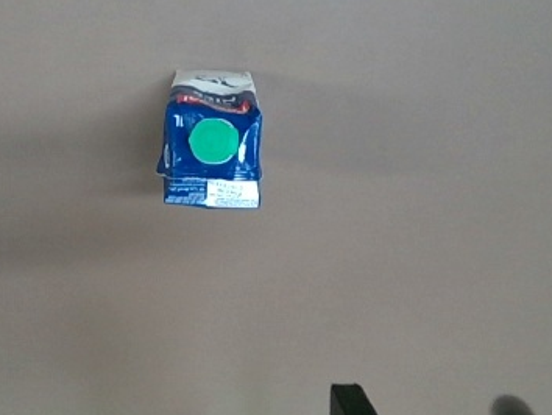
Less than 200 centimeters between the lens and point 429,237?

yes

Less than 50 centimeters between the lens and point 401,116?

no

Less than 50 centimeters between the lens and point 17,278?

no

Less than 34 centimeters between the lens and point 340,14?

no

Less than 40 centimeters between the lens and point 467,170?

no

Less than 40 centimeters between the lens and point 524,81?

no

Point 60,109 is how far from the camera? Roughly is fine. Tell me briefly.

59 centimeters, roughly.

How far is point 401,116 from point 340,14? Roughly is fine. Tell me briefly.

It's about 12 centimeters.

